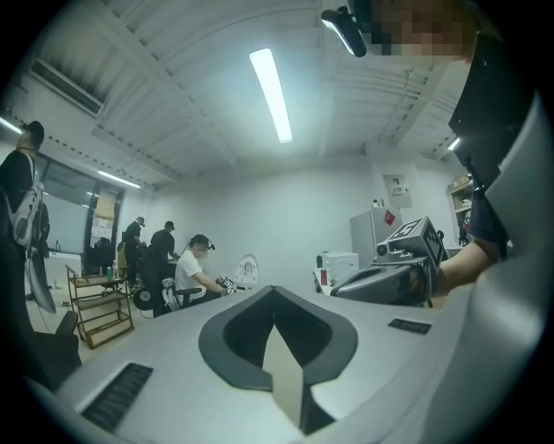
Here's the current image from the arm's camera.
In this picture, how far from the camera is point (195,138)? In feet, please. A rough figure will do. 6 ft
Range to point (170,295)? In feet, please. A rough figure will do. 3 ft
Quick one: depth of point (311,141)? In feet, please. A rough figure will do. 7 ft
